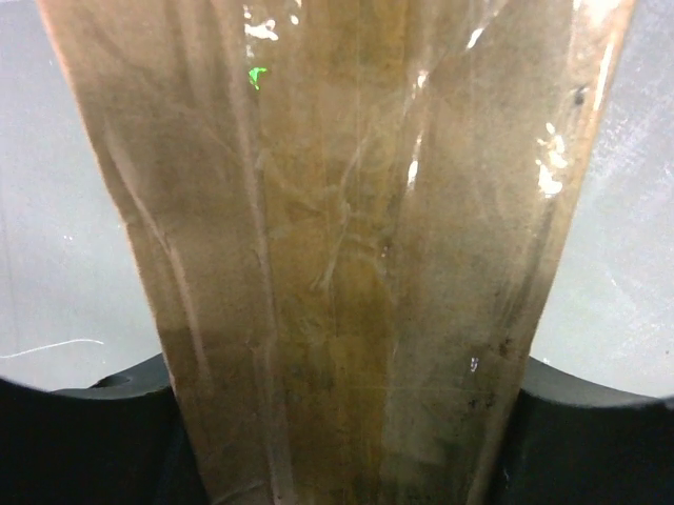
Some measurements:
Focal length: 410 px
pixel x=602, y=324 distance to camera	25.5 cm
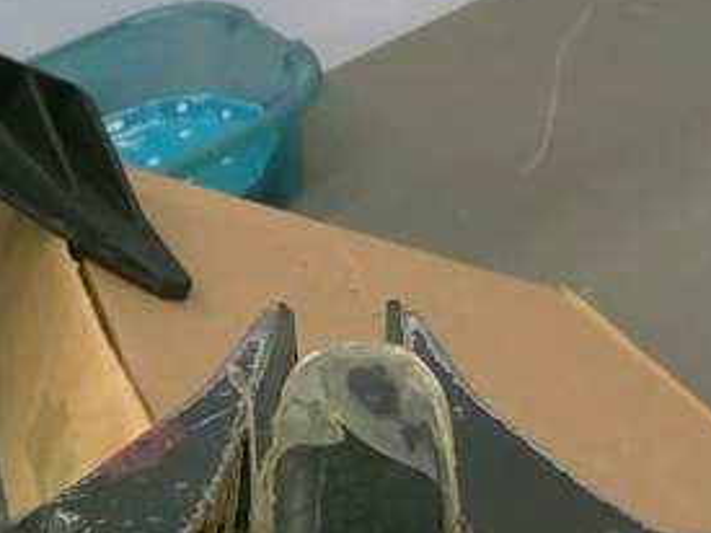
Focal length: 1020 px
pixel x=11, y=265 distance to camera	29.3 cm
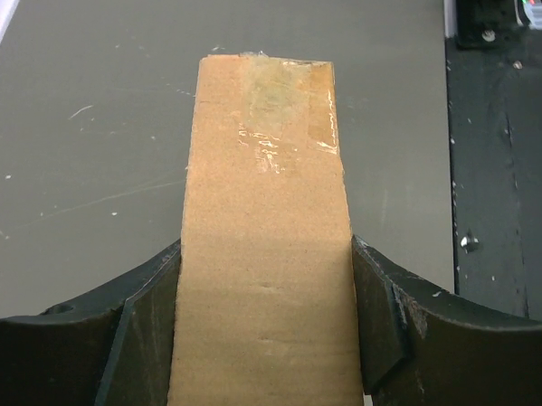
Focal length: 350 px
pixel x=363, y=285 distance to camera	11.8 cm
